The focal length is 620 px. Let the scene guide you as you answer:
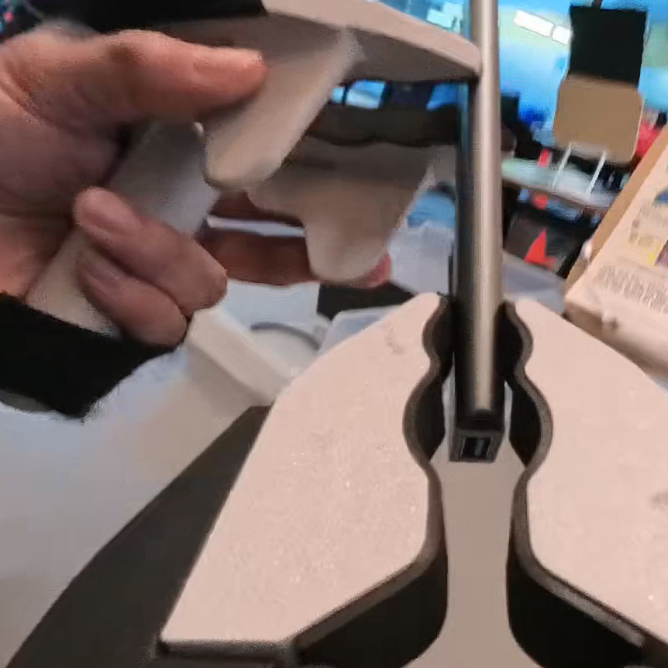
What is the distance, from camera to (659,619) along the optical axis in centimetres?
5.9

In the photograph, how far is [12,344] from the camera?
196 mm

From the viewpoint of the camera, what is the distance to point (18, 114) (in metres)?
0.190

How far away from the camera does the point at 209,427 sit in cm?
45.2

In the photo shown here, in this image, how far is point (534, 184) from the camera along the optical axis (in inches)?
80.28

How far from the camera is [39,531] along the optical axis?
34.8 centimetres

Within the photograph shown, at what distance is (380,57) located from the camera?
16.0 centimetres

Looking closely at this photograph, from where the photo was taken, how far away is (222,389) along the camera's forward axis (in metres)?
0.501
